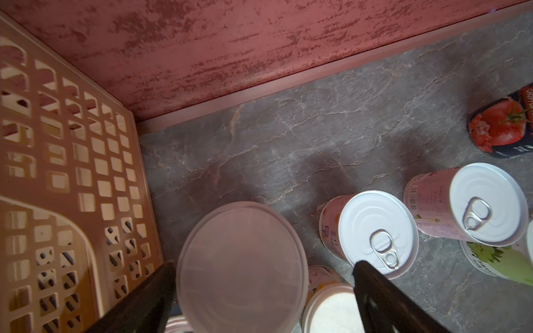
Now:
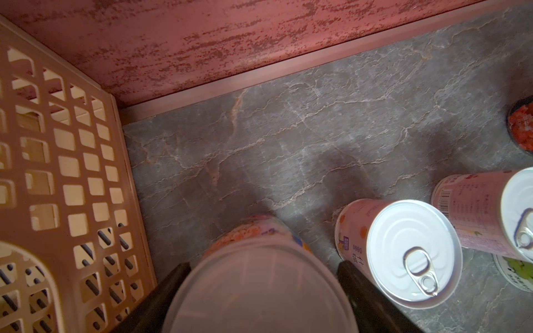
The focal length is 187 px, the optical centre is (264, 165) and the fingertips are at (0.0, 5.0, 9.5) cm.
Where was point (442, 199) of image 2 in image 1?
[411, 194]
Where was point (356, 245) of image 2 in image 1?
[333, 231]
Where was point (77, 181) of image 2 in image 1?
[107, 178]
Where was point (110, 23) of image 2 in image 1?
[135, 57]
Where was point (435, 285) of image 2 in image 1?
[397, 261]
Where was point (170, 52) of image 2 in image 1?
[179, 76]
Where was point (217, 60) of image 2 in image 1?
[218, 81]
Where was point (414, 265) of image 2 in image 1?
[379, 245]
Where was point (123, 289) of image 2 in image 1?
[139, 268]
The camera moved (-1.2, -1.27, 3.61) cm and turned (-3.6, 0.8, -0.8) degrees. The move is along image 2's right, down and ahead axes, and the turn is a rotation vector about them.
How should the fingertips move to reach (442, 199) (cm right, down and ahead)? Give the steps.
Match in image 1: (411, 194)
Lens distortion: small
Corrected for the turn = (411, 194) rotated by (3.6, -0.8, 0.8) degrees = (405, 184)
Parallax in x = 405 − 442 = -37 px
Pixels from centre = 405 − 264 = 141 px
Depth = (focal length × move right − pixels from centre × move ahead) ÷ parallax = (187 × (-1.2) − 141 × 3.61) ÷ (-37) = (-224.4 − 509.01) ÷ (-37) = -733.41 ÷ (-37) = 19.8 cm
Right of the camera ≈ 18.9 cm
Down from the camera ≈ 3.4 cm
From the fingertips = (right, down, depth) − fingertips = (18.9, 3.4, 19.8) − (0.0, 5.0, 9.5) = (18.9, -1.6, 10.3) cm
If I closed now, would that point be between the fingertips? no
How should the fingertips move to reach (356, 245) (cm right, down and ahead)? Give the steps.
Match in image 1: (333, 231)
Lens distortion: small
Corrected for the turn = (333, 231) rotated by (3.6, -0.8, 0.8) degrees = (328, 219)
Parallax in x = 328 − 356 = -28 px
Pixels from centre = 328 − 264 = 64 px
Depth = (focal length × move right − pixels from centre × move ahead) ÷ parallax = (187 × (-1.2) − 64 × 3.61) ÷ (-28) = (-224.4 − 231.04) ÷ (-28) = -455.44 ÷ (-28) = 16.3 cm
Right of the camera ≈ 8.0 cm
Down from the camera ≈ 6.5 cm
From the fingertips = (right, down, depth) − fingertips = (8.0, 6.5, 16.3) − (0.0, 5.0, 9.5) = (8.0, 1.5, 6.8) cm
If I closed now, would that point be between the fingertips? no
